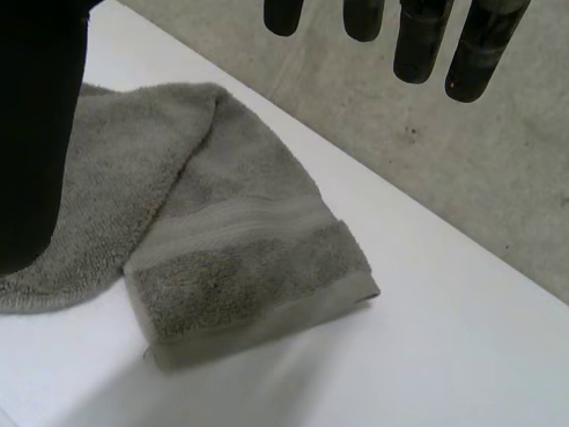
How far is the spot at (474, 396) from me, looking through this camera? No need to be exact. The distance between the lens and the spot at (474, 396) is 348 mm.
ok so the spot at (271, 417) and the spot at (296, 119), which one is further away from the camera in this shot For the spot at (271, 417) versus the spot at (296, 119), the deeper object is the spot at (296, 119).
Distance of the spot at (120, 295) from the lens? No need to be exact. The spot at (120, 295) is at a depth of 257 mm.
Let me know the depth of the spot at (331, 416). No need to be exact. By my estimate, the spot at (331, 416) is 270 mm from the camera.
How far is the spot at (82, 288) from where the picture was taken? No need to be exact. The spot at (82, 288) has a depth from the camera of 249 mm.
Please report the distance between the lens and the spot at (540, 31). No need to be exact. The estimated depth of the spot at (540, 31) from the camera is 520 mm.
